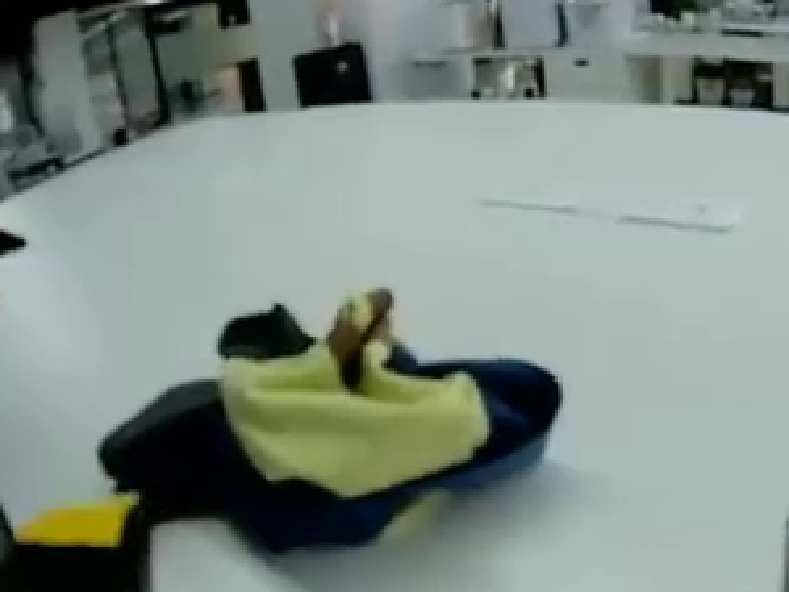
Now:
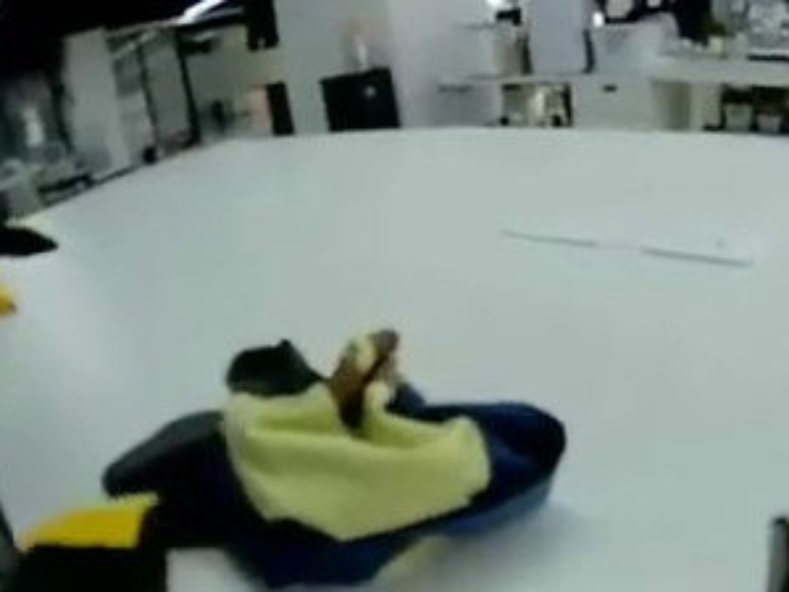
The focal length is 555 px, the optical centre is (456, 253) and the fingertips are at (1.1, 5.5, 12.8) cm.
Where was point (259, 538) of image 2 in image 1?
[260, 502]
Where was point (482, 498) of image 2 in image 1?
[483, 452]
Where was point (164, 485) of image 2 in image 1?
[161, 455]
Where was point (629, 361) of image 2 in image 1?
[616, 323]
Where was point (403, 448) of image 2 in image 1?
[404, 404]
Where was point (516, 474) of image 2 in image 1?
[514, 430]
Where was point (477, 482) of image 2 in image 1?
[477, 437]
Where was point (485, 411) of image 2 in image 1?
[482, 368]
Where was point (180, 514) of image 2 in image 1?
[178, 483]
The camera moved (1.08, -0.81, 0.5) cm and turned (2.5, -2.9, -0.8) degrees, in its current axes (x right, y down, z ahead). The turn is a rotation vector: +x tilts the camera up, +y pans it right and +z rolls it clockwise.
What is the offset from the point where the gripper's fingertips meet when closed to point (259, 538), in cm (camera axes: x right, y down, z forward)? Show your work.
Match in image 1: (260, 502)
Lens distortion: too large to triangulate
Depth ≈ 24.1 cm
Right of the camera ≈ -10.0 cm
Down from the camera ≈ 14.4 cm
Offset = (right, down, depth) - fingertips = (-10.0, 14.4, 24.1) - (1.1, 5.5, 12.8) = (-11.1, 8.9, 11.3) cm
Is that point where the fingertips would close? no
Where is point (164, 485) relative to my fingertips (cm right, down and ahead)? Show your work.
Match in image 1: (161, 455)
Lens distortion: too large to triangulate
Depth ≈ 25.6 cm
Right of the camera ≈ -16.1 cm
Down from the camera ≈ 12.8 cm
Offset = (right, down, depth) - fingertips = (-16.1, 12.8, 25.6) - (1.1, 5.5, 12.8) = (-17.2, 7.3, 12.8) cm
Is that point where the fingertips would close? no
